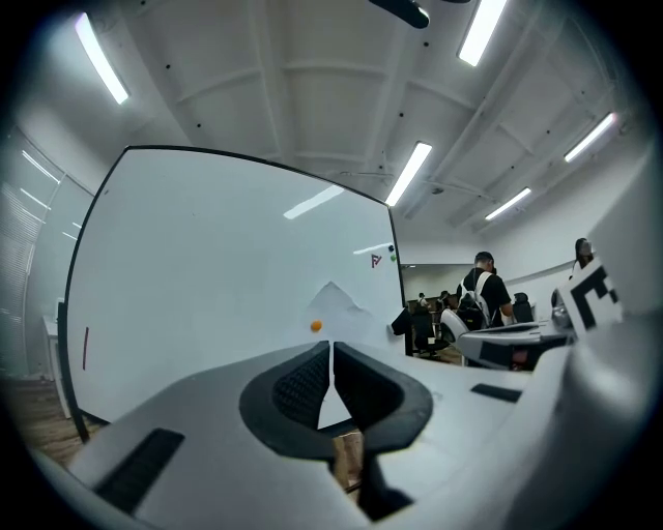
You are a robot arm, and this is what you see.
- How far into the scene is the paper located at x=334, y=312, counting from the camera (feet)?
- 1.5 ft.
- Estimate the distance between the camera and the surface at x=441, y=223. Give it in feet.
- 13.7 ft.
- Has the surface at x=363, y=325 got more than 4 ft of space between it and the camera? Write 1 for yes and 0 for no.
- 0
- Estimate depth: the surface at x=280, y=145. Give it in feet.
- 7.3 ft.
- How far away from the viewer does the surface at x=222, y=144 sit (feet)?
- 6.8 ft.
